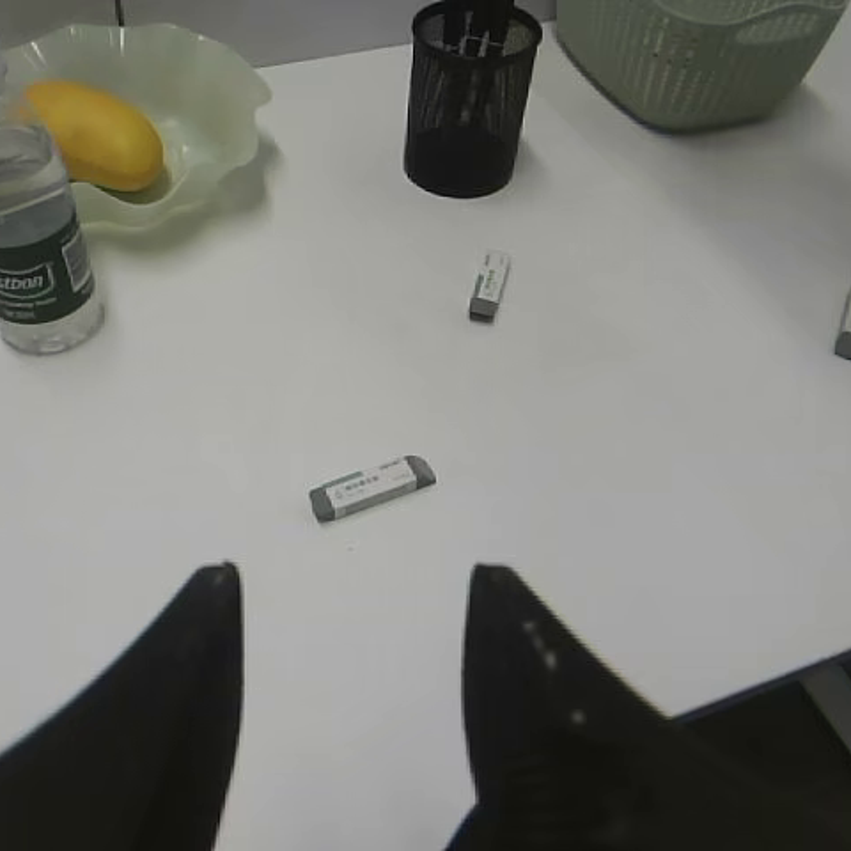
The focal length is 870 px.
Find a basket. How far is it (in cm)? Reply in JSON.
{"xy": [683, 62], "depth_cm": 64.6}
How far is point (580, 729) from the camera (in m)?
0.079
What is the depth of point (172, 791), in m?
0.081
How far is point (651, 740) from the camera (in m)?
0.077
